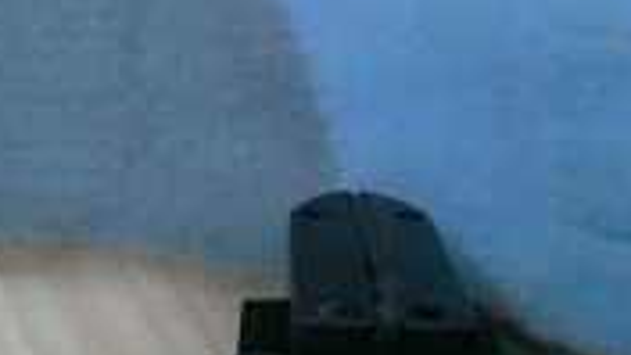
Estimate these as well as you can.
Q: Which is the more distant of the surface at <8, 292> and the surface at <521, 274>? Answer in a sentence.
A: Looking at the surface at <8, 292> and the surface at <521, 274>, the one further back is the surface at <8, 292>.
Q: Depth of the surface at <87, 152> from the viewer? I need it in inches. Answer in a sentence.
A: From the viewpoint of this photo, the surface at <87, 152> is 4.1 inches away.
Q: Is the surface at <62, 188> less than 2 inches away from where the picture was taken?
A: Nope.
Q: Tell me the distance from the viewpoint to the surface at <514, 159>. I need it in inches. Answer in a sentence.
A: Relative to the camera, the surface at <514, 159> sits at a depth of 4.2 inches.
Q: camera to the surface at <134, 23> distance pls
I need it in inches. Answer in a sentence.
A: The distance from the camera to the surface at <134, 23> is 4.5 inches.
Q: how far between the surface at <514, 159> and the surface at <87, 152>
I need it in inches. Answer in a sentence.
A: From the surface at <514, 159> to the surface at <87, 152> it is 2.3 inches.
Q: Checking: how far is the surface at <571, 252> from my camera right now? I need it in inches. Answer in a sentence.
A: The range from the camera to the surface at <571, 252> is 4.0 inches.
